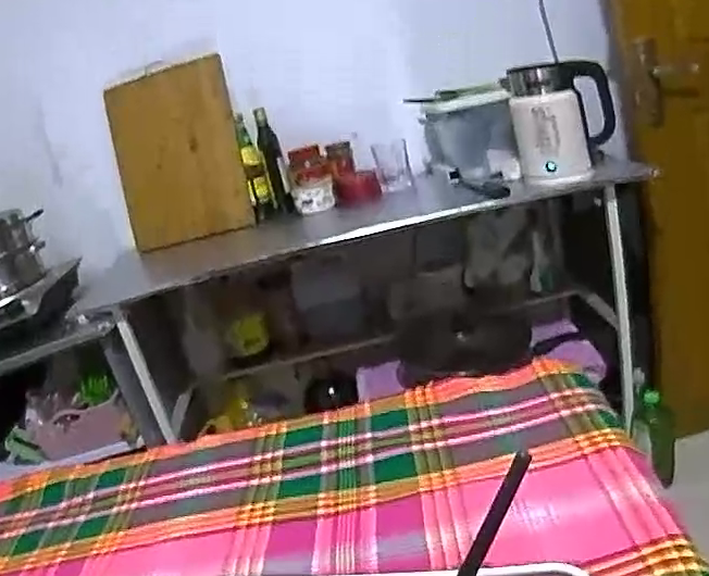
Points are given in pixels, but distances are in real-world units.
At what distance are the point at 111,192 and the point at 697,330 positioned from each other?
4.867 ft

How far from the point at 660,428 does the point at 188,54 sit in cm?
142.0

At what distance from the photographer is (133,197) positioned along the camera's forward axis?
162.2 cm

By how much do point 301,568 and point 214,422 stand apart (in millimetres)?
1245

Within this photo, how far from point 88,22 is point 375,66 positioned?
72.7cm

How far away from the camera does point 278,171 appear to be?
1611 millimetres

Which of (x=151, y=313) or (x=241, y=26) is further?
(x=241, y=26)

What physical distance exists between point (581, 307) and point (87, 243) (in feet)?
4.11

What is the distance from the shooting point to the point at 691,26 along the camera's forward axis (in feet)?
4.13

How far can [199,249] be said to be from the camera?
1503mm

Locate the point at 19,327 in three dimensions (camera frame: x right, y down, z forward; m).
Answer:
(-0.693, 0.052, 1.272)

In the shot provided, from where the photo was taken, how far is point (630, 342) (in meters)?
1.37

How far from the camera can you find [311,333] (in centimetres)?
164.2

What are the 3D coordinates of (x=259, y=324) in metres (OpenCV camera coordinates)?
(-0.229, 0.085, 1.615)

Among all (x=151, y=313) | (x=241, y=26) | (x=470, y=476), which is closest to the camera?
(x=470, y=476)

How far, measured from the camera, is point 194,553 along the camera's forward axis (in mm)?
462

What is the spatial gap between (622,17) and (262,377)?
1.20 meters

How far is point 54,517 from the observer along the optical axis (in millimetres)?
573

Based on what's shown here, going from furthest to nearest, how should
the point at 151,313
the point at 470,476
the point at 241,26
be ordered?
the point at 241,26 → the point at 151,313 → the point at 470,476

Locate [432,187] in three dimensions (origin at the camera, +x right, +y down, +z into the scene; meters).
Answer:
(0.173, -0.232, 1.507)

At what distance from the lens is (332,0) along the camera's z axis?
1.56 m

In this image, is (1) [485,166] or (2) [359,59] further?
(2) [359,59]

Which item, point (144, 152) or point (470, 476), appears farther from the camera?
point (144, 152)
